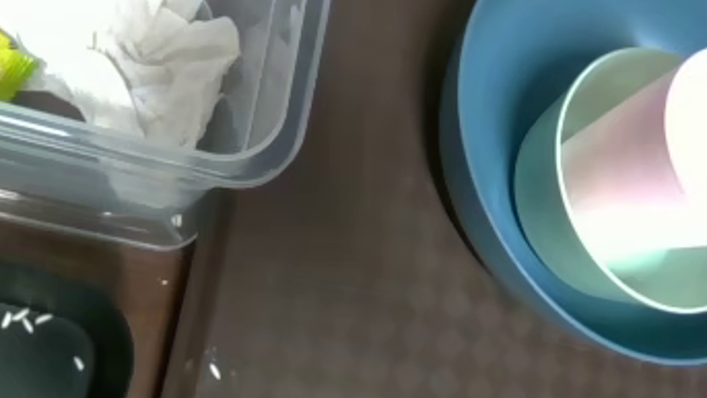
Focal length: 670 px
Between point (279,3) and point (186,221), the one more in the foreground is point (279,3).
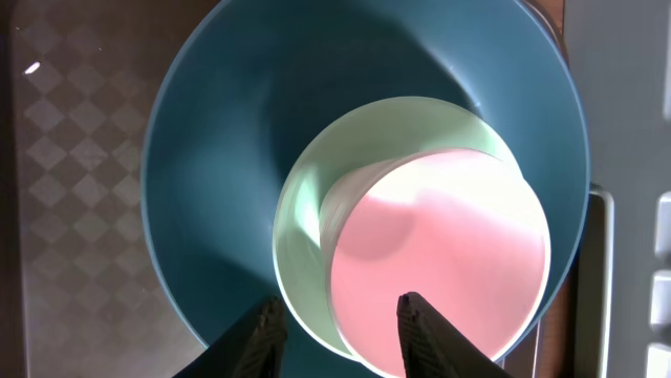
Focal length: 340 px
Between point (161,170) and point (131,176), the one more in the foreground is point (161,170).
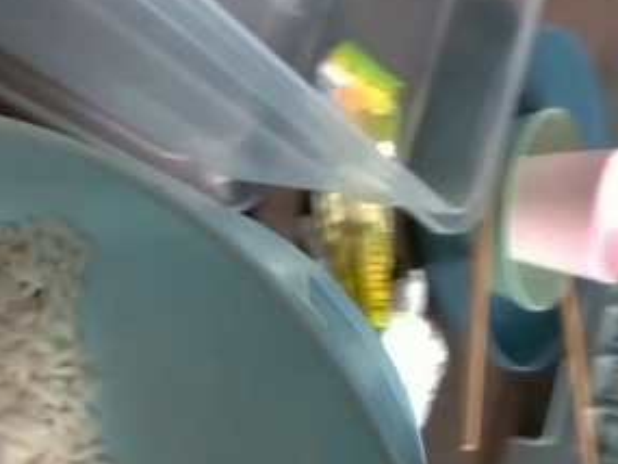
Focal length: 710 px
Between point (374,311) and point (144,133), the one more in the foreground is point (144,133).
